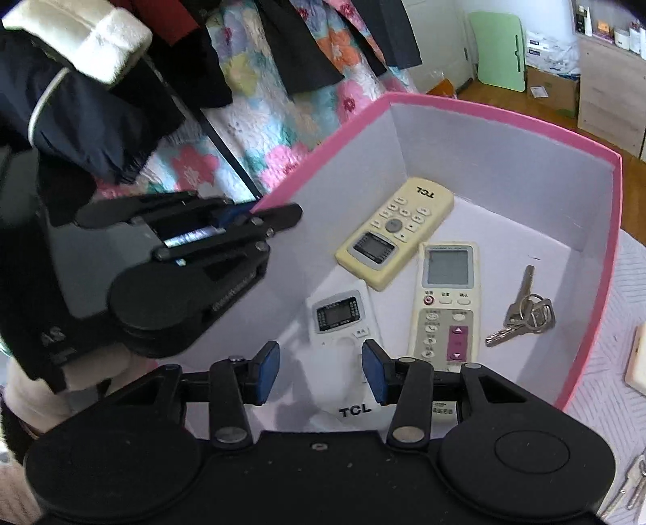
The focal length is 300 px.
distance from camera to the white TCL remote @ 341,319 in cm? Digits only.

24.7

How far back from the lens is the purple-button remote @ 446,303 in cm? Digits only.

21.0

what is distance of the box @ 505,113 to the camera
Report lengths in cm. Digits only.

16.2

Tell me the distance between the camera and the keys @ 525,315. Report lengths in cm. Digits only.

19.2

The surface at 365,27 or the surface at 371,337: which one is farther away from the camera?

surface at 365,27

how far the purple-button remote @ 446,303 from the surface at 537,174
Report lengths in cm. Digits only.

12.7

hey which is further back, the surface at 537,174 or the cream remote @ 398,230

cream remote @ 398,230

